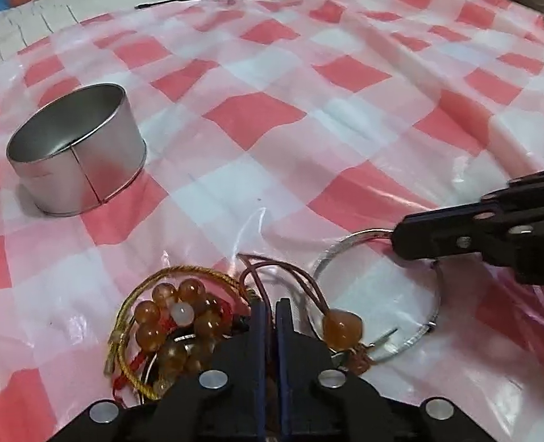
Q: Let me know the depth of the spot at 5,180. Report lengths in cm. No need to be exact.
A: 22 centimeters
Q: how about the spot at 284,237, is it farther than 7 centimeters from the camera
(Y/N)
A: Y
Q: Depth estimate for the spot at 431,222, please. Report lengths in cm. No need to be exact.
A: 15 centimeters
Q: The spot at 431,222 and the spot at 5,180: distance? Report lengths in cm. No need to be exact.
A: 30 centimeters
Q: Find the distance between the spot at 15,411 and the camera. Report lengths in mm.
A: 107 millimeters
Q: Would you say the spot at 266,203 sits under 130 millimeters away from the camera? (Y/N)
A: N
